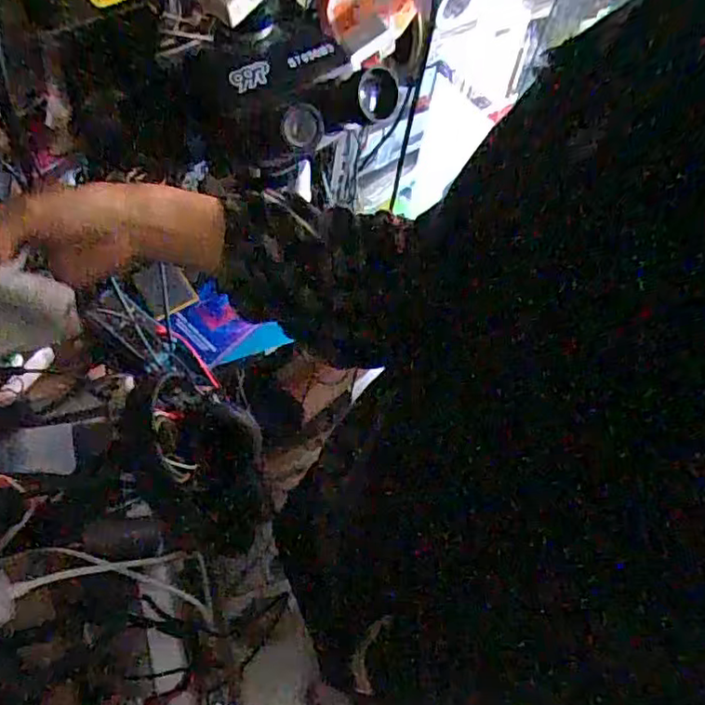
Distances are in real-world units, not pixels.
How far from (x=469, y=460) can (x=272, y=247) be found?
0.219m

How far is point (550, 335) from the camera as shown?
0.453 meters

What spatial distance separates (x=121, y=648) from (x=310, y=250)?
0.346 m

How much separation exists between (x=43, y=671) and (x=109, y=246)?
0.313 metres

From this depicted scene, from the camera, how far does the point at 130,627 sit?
0.479 meters

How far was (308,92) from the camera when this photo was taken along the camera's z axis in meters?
0.546

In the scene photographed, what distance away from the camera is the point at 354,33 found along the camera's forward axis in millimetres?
673

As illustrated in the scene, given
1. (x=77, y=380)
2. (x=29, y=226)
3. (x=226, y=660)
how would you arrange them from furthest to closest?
(x=77, y=380)
(x=226, y=660)
(x=29, y=226)

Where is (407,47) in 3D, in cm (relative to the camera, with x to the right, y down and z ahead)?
(5.7, -34.0, 73.9)

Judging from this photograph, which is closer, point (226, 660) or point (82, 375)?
point (226, 660)

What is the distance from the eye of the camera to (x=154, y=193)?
416mm

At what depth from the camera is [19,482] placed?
54.8cm

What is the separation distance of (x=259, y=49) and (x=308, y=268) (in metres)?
0.226

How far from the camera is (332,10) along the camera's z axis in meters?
0.618

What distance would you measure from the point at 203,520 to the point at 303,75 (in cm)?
42.0

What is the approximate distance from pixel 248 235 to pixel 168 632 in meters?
0.357

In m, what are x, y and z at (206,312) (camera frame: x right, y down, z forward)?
(-0.200, -0.052, 0.824)

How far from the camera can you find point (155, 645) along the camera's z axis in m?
0.516

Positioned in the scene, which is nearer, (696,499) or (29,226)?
(29,226)

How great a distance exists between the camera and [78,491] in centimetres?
56.5

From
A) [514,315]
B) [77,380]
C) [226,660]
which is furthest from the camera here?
[77,380]

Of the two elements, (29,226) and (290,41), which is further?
(290,41)

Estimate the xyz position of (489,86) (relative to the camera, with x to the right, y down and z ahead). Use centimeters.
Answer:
(26.9, -53.6, 135.7)
